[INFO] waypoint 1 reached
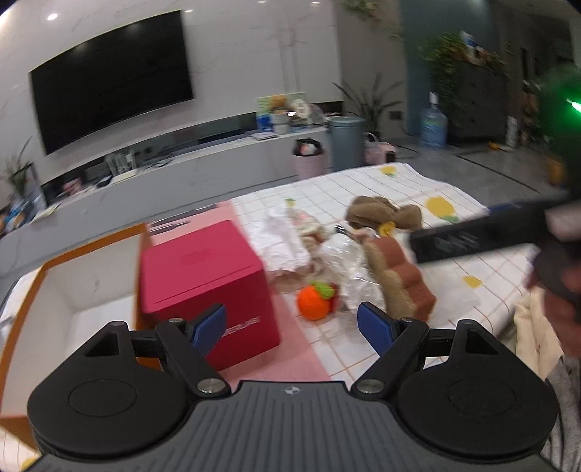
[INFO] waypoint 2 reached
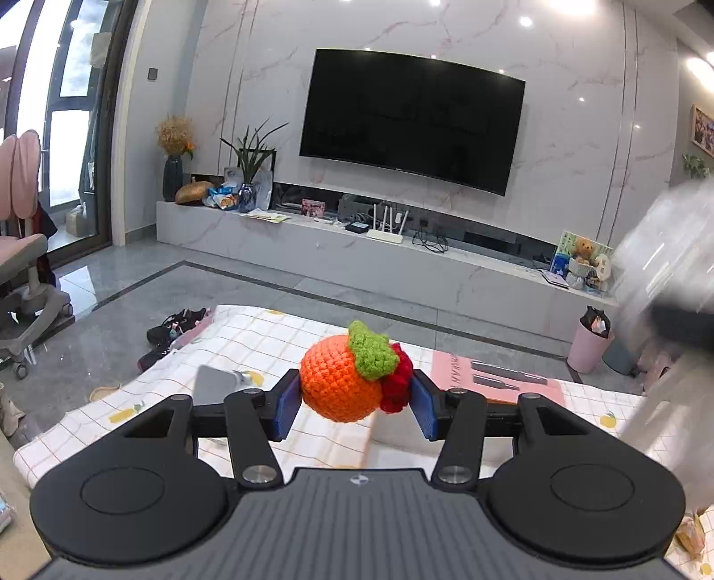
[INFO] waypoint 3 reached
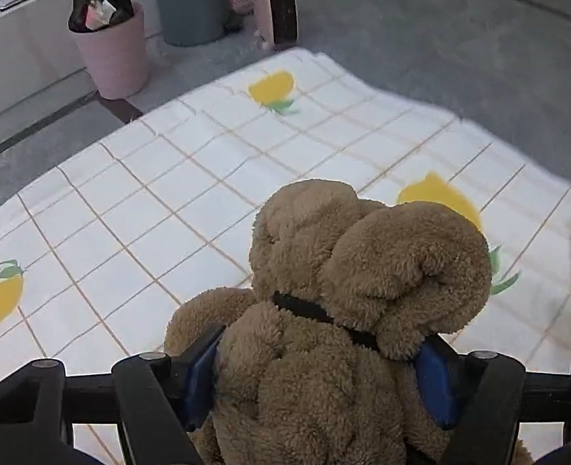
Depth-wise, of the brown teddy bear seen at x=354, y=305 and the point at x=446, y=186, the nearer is the brown teddy bear seen at x=354, y=305.
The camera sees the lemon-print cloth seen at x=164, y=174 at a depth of 0.42 m.
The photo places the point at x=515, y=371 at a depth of 0.09 m.
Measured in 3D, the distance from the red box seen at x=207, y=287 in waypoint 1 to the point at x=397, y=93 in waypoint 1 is 2.73 m.
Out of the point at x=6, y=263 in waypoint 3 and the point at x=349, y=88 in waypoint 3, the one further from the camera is the point at x=349, y=88 in waypoint 3.
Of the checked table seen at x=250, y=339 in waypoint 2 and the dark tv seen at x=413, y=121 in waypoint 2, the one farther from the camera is the dark tv.
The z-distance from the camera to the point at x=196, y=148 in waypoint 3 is 0.44 m.
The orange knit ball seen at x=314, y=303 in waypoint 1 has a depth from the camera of 0.32 m.
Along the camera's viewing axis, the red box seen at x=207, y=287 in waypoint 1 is 0.23 m out.
